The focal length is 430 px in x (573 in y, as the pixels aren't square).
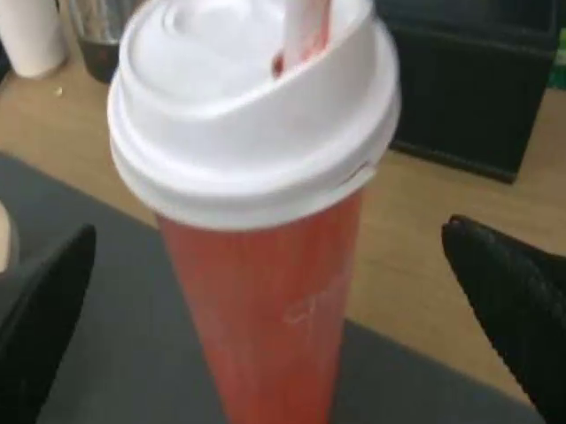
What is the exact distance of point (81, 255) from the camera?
10.7 centimetres

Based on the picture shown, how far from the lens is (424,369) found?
10.85 inches

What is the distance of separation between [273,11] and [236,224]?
0.05 metres

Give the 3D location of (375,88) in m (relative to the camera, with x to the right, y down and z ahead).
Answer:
(0.024, -0.025, 0.117)

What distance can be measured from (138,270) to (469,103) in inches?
10.54

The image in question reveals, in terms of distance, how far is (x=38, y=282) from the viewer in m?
0.09

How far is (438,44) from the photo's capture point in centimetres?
32.1

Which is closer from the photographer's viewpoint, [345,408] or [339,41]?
[339,41]

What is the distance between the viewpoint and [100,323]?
11.70 inches

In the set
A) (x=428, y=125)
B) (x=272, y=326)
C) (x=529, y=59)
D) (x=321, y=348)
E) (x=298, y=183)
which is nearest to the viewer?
(x=298, y=183)

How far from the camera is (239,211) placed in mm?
106

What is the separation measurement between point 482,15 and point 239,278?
0.893 ft

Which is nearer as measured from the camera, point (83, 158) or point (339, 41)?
point (339, 41)

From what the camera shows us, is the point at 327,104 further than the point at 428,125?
No

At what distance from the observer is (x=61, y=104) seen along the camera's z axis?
0.45 m

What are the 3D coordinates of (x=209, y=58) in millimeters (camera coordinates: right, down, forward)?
(-21, -33, 121)

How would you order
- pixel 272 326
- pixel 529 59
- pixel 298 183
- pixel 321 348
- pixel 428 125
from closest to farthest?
1. pixel 298 183
2. pixel 272 326
3. pixel 321 348
4. pixel 529 59
5. pixel 428 125

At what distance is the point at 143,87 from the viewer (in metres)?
0.12

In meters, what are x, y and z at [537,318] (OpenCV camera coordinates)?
(0.051, 0.016, 0.095)

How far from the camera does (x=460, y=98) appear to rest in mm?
337

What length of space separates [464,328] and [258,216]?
22.8cm

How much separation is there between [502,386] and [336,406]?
3.83 inches
